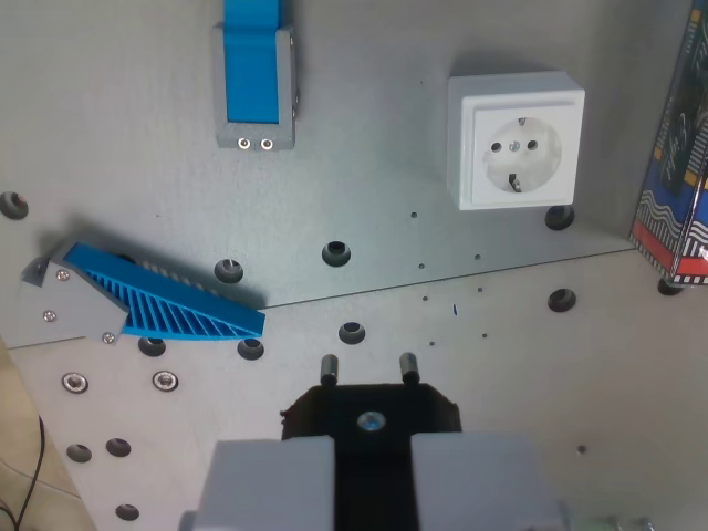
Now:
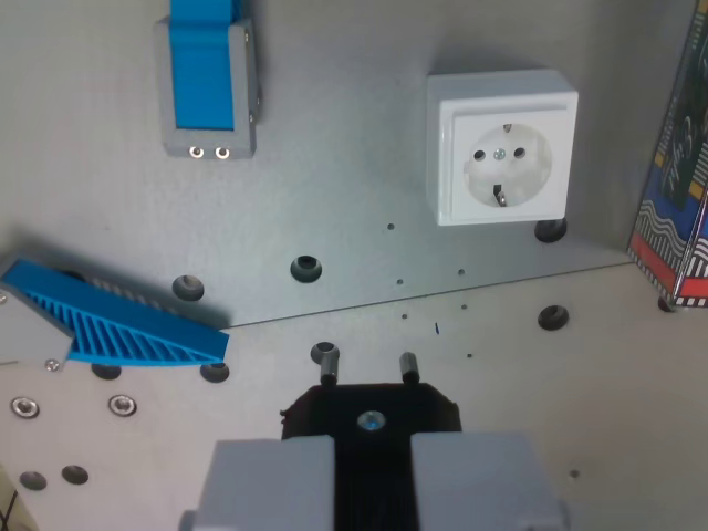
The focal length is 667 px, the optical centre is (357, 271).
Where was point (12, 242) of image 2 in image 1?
[72, 228]
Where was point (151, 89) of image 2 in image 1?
[202, 88]
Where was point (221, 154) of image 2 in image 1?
[266, 145]
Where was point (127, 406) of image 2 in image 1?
[169, 382]
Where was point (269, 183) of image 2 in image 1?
[304, 174]
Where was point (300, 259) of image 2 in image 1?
[330, 245]
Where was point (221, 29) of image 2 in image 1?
[270, 33]
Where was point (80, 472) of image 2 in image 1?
[122, 445]
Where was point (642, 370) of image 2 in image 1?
[644, 350]
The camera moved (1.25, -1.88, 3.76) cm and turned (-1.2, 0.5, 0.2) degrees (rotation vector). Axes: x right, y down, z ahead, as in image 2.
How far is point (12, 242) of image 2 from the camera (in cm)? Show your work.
In image 1: (72, 228)
Lens distortion: small
Corrected for the turn = (72, 228) rotated by (1.2, -0.5, -0.2) degrees = (64, 215)
Parallax in x = 64 − 12 = 52 px
Pixels from centre = 64 − 357 = -293 px
Depth = (focal length × move right − pixels from centre × move ahead) / parallax = (667 × 1.25 − (-293) × 3.76) / 52 = (833.75 − (-1101.68)) / 52 = 1935.43 / 52 = 37.2 cm
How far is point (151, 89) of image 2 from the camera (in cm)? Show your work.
In image 1: (202, 88)
Lens distortion: small
Corrected for the turn = (202, 88) rotated by (1.2, -0.5, -0.2) degrees = (194, 73)
Parallax in x = 194 − 151 = 43 px
Pixels from centre = 194 − 357 = -163 px
Depth = (focal length × move right − pixels from centre × move ahead) / parallax = (667 × 1.25 − (-163) × 3.76) / 43 = (833.75 − (-612.88)) / 43 = 1446.63 / 43 = 33.6 cm
